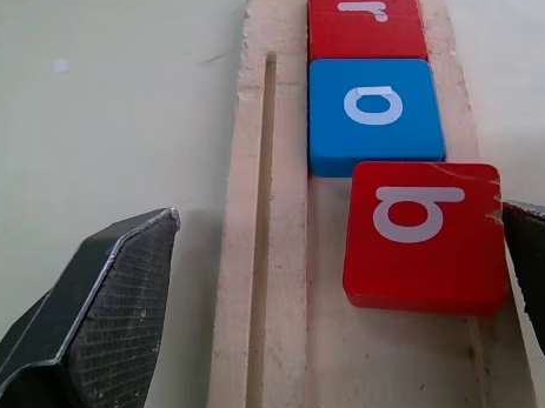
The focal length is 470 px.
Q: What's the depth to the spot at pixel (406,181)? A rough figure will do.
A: I'd estimate 10 cm.
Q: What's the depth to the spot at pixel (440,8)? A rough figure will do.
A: I'd estimate 14 cm.
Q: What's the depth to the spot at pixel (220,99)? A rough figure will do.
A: I'd estimate 14 cm.
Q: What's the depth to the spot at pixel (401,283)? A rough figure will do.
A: I'd estimate 9 cm.
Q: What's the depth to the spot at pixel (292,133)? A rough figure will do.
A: I'd estimate 12 cm.
